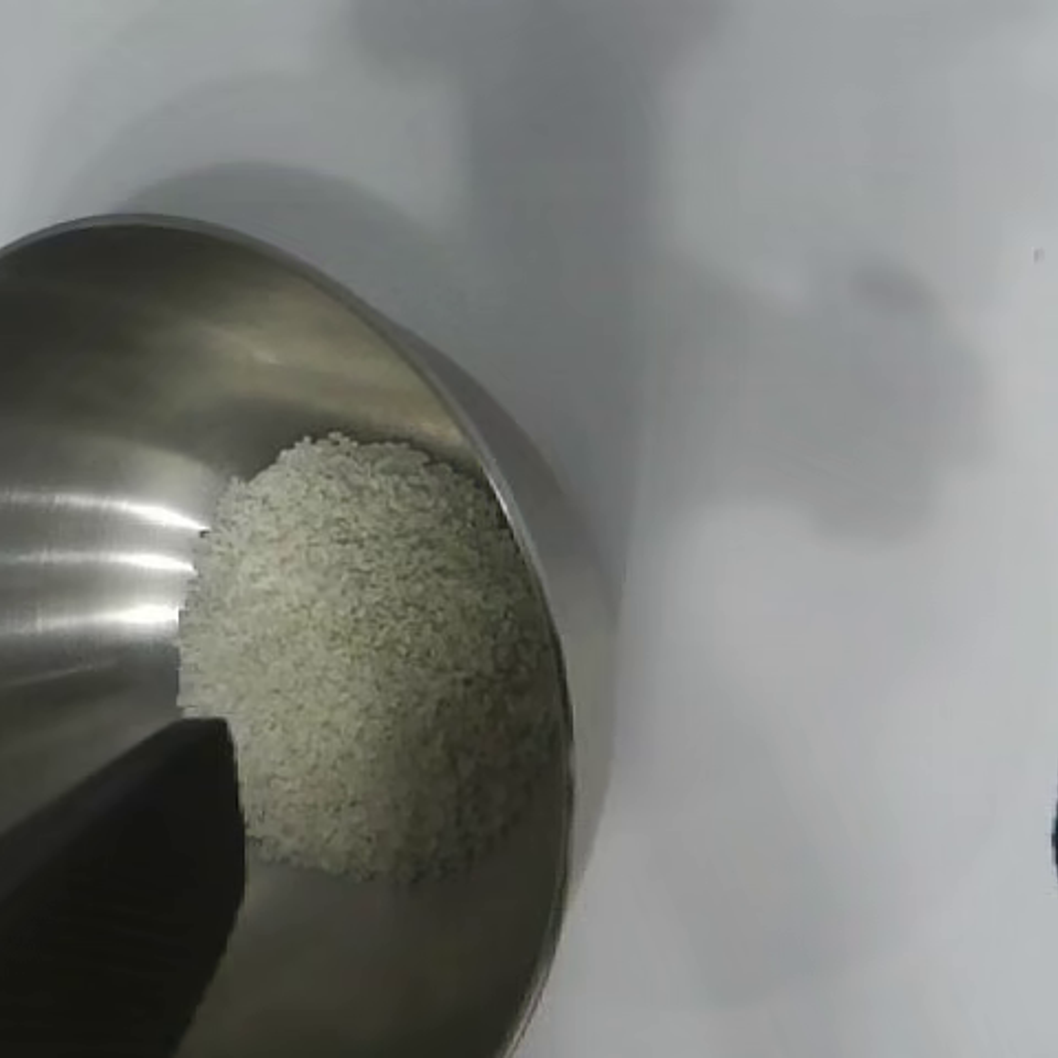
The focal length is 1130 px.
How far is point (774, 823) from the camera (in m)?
0.289
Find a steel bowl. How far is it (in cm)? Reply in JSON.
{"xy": [124, 364], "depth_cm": 28.6}
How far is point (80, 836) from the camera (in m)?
0.092
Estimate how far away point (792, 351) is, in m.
0.288
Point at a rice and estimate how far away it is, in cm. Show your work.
Position in the image: (364, 627)
Edges: (265, 471), (475, 858)
Apparent span = sqrt((475 - 265)^2 + (858 - 471)^2) = 440 px
Actual span: about 12.6 cm
Depth = focal length * actual span / apparent span = 1130 * 12.6 / 440 = 32.4 cm
